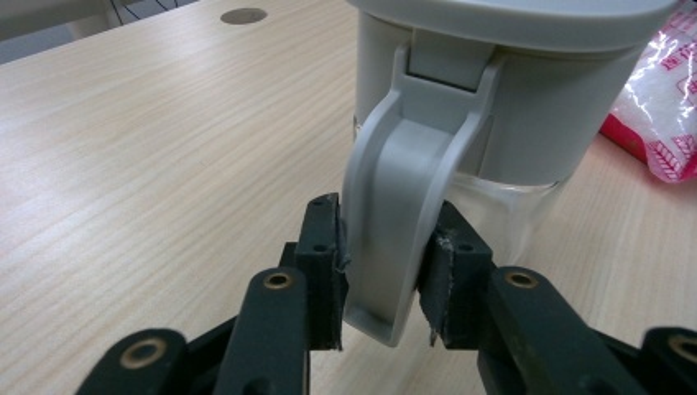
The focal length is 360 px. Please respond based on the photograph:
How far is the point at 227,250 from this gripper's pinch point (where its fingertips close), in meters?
0.087

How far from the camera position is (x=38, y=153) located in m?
0.215

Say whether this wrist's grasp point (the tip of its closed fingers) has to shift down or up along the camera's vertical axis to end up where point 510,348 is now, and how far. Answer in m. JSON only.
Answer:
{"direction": "down", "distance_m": 0.019}

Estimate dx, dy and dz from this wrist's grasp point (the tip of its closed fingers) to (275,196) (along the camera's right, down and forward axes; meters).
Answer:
(-0.048, -0.007, 0.074)

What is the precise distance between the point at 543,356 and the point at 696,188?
215mm

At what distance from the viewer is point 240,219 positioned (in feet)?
0.582

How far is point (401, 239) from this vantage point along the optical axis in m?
0.071

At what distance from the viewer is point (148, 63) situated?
30.3cm

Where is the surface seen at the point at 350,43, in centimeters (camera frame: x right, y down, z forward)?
(0.4, -14.2, 33.0)

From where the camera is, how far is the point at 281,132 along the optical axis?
8.98 inches

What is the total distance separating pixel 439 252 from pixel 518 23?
0.157 ft

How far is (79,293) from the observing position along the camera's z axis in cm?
15.0

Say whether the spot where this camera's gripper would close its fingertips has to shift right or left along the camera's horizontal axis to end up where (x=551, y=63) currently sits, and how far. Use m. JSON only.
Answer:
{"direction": "right", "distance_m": 0.032}

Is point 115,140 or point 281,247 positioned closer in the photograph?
point 281,247

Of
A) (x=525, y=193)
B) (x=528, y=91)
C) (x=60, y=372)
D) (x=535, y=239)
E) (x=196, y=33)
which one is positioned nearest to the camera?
(x=528, y=91)

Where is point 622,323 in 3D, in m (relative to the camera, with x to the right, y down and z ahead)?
(0.107, 0.049, 0.137)

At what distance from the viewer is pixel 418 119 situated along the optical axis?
0.083 metres

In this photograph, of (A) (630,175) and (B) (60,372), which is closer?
(B) (60,372)

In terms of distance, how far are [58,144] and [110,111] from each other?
0.136 ft

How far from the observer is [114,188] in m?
0.194

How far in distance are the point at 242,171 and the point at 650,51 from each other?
24.1 centimetres

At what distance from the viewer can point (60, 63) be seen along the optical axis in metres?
0.306

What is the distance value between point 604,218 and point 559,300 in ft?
0.472

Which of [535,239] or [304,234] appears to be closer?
[304,234]

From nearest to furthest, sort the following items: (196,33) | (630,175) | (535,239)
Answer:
(535,239)
(630,175)
(196,33)

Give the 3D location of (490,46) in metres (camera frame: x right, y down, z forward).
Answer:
(0.029, -0.030, 0.072)
